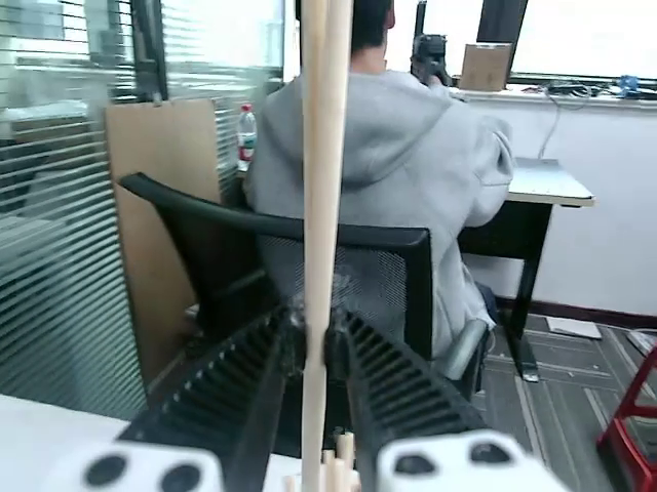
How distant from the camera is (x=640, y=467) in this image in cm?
124.1

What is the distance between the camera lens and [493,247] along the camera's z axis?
1.893m

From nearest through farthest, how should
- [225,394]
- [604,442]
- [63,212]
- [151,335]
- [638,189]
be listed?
[225,394] → [63,212] → [151,335] → [604,442] → [638,189]

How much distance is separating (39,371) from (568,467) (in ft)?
4.653

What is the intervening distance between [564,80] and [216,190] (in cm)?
154.9

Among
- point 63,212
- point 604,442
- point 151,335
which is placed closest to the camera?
point 63,212

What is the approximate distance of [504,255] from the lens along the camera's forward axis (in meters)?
1.891

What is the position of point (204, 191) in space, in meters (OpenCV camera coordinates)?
(-0.348, -0.144, 1.378)

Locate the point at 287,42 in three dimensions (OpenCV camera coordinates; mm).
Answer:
(-151, -865, 2045)

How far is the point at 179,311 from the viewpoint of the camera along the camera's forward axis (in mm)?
1264

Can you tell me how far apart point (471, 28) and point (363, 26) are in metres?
1.461

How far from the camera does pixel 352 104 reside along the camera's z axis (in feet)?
2.435

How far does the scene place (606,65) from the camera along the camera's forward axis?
1929mm

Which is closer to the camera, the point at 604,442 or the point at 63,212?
the point at 63,212

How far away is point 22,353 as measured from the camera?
2.780ft

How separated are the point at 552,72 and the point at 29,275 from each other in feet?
6.738

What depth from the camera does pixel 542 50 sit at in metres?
1.981

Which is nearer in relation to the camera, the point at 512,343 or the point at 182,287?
the point at 182,287

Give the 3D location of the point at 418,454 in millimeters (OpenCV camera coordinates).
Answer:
(16, 35, 76)

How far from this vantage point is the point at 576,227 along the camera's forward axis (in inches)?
79.79

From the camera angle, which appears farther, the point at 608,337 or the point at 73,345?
the point at 608,337

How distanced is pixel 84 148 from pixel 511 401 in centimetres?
152.9

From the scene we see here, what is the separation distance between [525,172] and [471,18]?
2.425 ft
